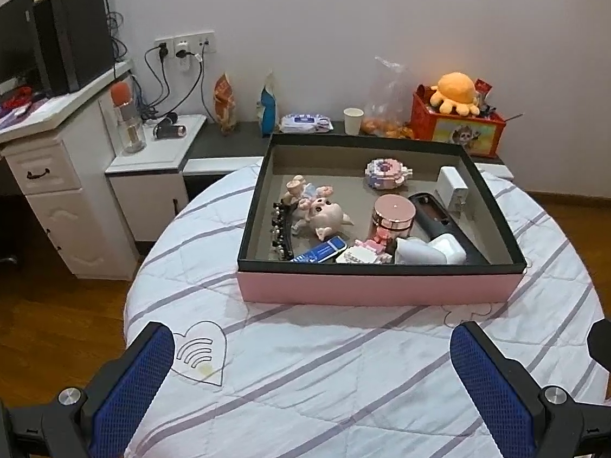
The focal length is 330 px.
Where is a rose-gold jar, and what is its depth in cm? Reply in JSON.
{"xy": [393, 212], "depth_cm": 33.4}
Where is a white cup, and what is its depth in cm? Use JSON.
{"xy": [351, 115], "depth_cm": 117.2}
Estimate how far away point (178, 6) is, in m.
0.969
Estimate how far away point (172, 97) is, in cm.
121.2
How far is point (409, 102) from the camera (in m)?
1.232
